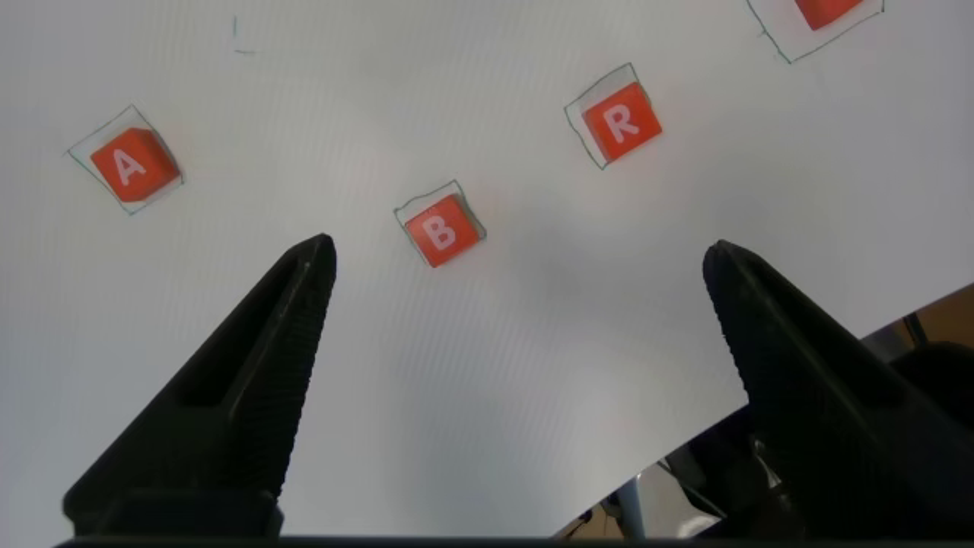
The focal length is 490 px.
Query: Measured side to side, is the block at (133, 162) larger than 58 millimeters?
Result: No.
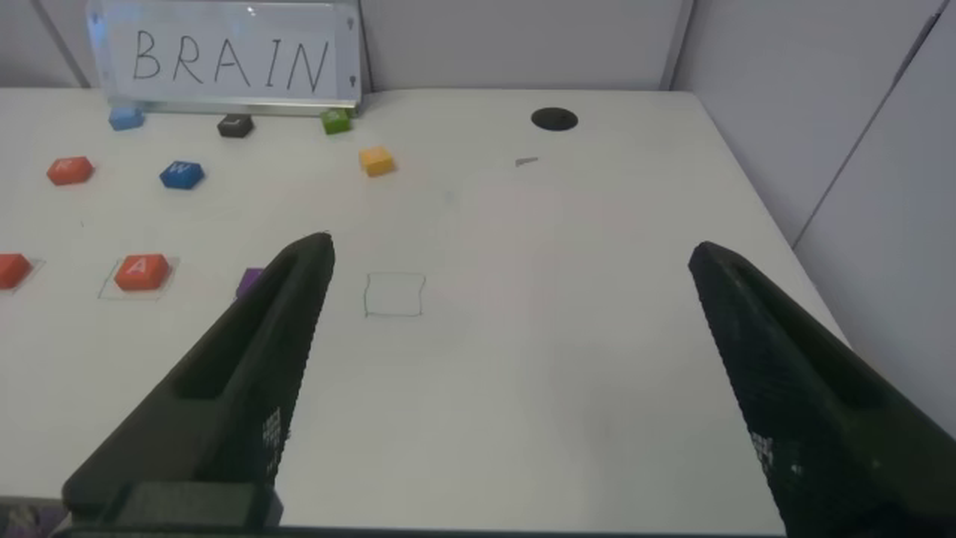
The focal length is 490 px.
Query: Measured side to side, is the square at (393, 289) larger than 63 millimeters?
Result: No.
